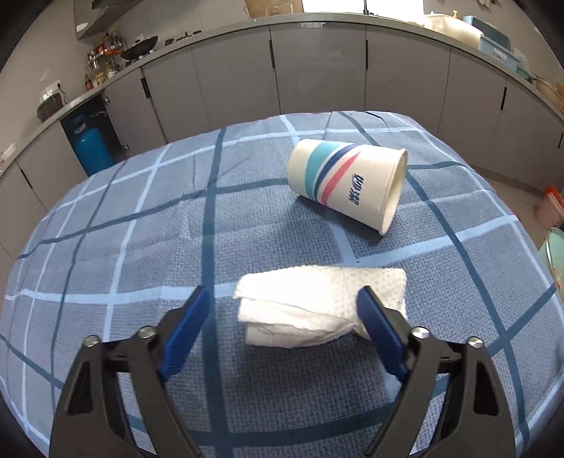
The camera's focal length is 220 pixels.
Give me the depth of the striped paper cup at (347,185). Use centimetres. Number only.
14.0
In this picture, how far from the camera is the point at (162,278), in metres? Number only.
0.154
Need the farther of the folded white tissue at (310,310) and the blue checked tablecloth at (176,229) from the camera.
blue checked tablecloth
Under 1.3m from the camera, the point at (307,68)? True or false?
true
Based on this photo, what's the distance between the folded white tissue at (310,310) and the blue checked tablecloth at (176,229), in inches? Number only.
5.6
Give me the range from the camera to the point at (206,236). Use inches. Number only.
7.0
